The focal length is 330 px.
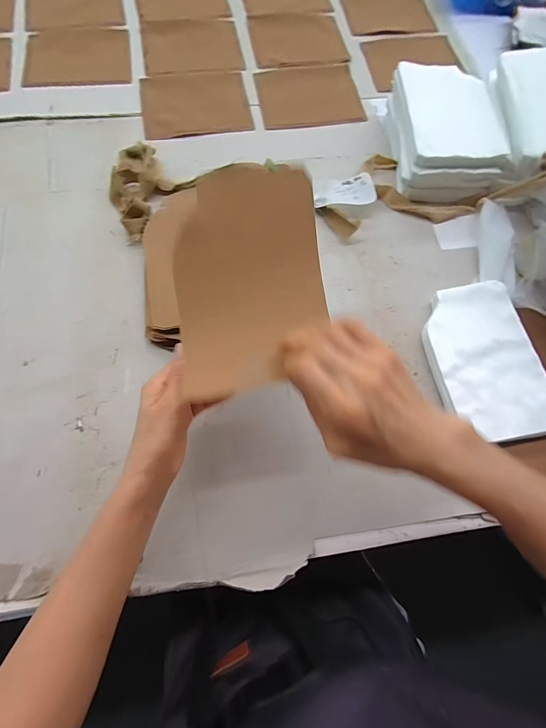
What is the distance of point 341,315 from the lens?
458 millimetres

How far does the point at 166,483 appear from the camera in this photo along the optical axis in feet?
0.969

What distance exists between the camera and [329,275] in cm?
48.2

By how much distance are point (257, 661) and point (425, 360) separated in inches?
16.20

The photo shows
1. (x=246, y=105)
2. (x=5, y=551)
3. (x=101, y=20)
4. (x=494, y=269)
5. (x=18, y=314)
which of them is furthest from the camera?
(x=101, y=20)

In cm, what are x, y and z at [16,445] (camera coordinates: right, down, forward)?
(-28.3, 9.0, 36.9)

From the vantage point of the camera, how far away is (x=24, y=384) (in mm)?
396

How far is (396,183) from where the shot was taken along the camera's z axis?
541 mm

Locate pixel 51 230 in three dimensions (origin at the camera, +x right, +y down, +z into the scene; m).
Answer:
(-0.318, -0.191, 0.480)

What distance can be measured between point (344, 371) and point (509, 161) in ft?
1.606

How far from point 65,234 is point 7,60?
428mm

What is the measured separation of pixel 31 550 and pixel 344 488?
1.056ft

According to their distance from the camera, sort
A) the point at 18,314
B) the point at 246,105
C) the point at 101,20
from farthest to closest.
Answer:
the point at 101,20
the point at 246,105
the point at 18,314

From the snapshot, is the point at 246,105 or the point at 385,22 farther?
the point at 385,22

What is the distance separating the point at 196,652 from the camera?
1.330 ft

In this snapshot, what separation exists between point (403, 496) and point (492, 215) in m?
0.428

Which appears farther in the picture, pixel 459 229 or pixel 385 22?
pixel 385 22

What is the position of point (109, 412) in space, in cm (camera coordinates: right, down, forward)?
(-18.9, 5.6, 38.8)

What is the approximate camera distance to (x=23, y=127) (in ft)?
1.812

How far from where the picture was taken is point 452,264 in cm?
49.5

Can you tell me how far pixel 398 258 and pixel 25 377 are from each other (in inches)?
20.41

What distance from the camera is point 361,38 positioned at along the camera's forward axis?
0.688 metres

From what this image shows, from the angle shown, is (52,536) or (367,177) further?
(367,177)
